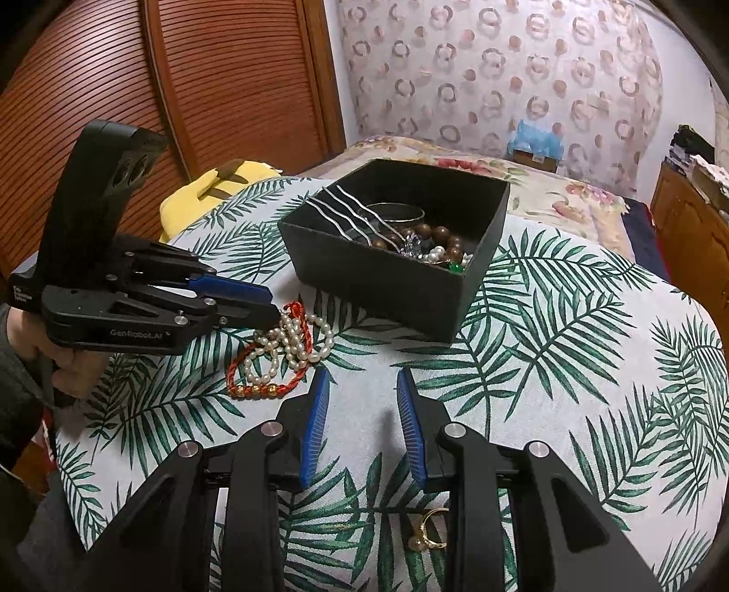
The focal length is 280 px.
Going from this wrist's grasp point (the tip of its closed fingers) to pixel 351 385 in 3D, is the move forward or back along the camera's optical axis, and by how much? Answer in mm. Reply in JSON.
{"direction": "forward", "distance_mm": 25}

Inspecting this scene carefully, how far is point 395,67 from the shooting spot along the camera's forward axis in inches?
56.73

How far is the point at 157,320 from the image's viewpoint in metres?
0.102

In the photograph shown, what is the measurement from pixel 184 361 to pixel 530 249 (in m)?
0.297

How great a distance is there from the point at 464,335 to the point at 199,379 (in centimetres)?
18.0

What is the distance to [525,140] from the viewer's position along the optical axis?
4.467ft

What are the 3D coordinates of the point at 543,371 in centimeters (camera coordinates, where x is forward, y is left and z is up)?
(13.8, -10.7, -3.8)

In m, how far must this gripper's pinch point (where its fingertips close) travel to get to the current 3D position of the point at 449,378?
0.051

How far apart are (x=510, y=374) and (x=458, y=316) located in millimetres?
48

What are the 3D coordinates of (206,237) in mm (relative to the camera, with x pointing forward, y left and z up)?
(305, 196, 87)

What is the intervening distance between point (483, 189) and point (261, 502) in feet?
0.768

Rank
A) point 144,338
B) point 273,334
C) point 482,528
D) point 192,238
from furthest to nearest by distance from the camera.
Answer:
1. point 192,238
2. point 273,334
3. point 144,338
4. point 482,528

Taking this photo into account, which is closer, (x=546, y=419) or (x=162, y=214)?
(x=546, y=419)

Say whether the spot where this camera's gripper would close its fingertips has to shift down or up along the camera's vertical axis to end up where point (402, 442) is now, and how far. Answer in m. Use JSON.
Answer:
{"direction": "down", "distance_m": 0.031}

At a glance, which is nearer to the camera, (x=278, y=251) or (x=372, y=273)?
(x=372, y=273)

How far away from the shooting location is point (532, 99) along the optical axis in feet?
3.855

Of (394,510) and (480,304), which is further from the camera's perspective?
(480,304)

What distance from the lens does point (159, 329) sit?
10.1 centimetres

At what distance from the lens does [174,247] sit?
0.569ft

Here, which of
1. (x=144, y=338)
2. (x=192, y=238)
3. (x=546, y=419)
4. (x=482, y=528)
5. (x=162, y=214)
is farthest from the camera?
(x=162, y=214)

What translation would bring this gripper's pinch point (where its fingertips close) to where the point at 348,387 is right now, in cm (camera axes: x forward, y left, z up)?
(2.4, 0.9, -0.9)

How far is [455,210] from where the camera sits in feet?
0.729

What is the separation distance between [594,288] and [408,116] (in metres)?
2.077

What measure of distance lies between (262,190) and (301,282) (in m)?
0.243

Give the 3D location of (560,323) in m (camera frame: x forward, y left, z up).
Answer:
(0.158, -0.135, -0.011)

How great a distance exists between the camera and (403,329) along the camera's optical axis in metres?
0.175

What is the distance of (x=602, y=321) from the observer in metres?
0.149
